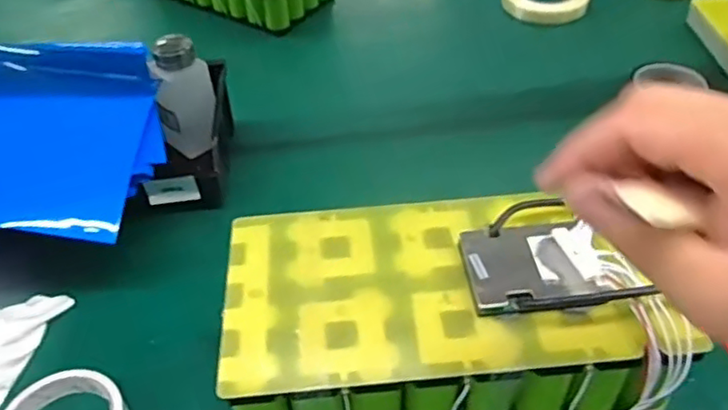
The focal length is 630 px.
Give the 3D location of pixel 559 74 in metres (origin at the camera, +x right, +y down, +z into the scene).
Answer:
(0.281, -0.188, 0.900)

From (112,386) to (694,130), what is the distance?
0.435 metres

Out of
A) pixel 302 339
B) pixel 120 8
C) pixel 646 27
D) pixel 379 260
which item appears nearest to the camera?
pixel 302 339

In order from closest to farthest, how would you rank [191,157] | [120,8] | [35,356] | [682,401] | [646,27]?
[682,401] → [35,356] → [191,157] → [646,27] → [120,8]

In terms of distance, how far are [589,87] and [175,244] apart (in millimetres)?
598

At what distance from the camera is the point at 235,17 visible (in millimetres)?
901

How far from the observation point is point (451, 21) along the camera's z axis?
39.48 inches

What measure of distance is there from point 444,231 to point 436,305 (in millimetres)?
63

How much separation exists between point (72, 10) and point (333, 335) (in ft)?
2.680

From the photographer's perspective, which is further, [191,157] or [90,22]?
[90,22]

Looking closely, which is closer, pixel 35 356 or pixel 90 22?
pixel 35 356

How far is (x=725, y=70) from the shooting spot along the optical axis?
2.591 ft

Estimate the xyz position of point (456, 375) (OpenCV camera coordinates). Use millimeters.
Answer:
(51, 94, 346)

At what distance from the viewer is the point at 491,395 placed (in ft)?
1.268

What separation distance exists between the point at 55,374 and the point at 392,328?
0.955 feet

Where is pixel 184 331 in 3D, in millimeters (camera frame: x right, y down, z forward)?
(-153, 108, 533)

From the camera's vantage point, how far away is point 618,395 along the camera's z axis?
1.274ft

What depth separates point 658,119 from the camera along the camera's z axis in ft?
0.721

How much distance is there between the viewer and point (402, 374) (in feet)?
1.136

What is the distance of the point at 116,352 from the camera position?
0.519 metres

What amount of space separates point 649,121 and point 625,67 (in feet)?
2.299

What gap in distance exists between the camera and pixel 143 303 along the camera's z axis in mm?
561

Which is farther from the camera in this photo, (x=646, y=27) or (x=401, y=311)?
(x=646, y=27)
